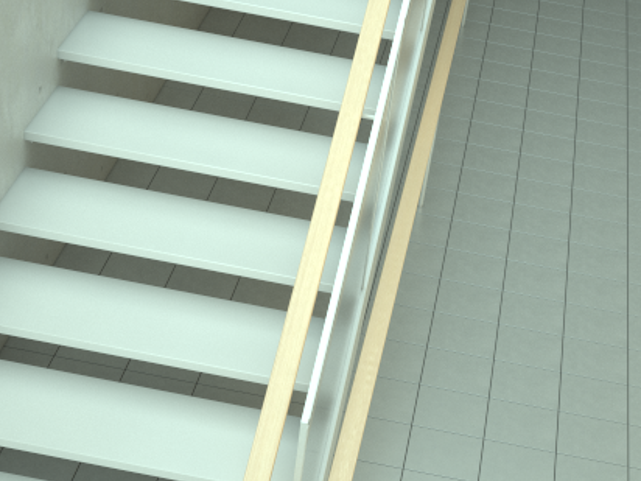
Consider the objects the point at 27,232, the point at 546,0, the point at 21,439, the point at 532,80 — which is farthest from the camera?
the point at 546,0

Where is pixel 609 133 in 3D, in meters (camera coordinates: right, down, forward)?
(1.79, -0.62, 8.79)

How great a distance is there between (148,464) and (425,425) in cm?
147

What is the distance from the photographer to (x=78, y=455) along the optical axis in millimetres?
4907

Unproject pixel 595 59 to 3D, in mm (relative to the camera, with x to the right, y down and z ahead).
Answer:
(1865, -1150, 9789)

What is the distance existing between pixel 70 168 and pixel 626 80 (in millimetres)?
4308

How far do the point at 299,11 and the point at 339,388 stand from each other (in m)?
2.14

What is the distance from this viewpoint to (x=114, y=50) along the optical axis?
6431 millimetres

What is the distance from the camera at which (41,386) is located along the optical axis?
5238 mm

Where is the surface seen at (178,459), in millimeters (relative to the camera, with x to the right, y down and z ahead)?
(-533, 790, 4936)

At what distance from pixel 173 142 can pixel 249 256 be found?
28.3 inches

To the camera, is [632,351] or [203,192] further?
[203,192]

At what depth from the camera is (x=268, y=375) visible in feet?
17.1

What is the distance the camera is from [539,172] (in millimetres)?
8199

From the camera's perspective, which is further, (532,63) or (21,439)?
(532,63)

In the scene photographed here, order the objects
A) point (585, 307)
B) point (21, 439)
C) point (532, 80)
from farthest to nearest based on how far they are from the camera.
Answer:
point (532, 80), point (585, 307), point (21, 439)

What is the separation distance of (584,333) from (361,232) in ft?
7.33

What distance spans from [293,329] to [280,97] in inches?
82.3

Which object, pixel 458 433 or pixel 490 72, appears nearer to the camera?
pixel 458 433

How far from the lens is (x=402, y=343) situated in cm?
643

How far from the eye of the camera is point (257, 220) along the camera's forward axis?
5924mm

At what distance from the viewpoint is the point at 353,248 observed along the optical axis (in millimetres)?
4577

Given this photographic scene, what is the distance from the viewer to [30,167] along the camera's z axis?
6.15 metres
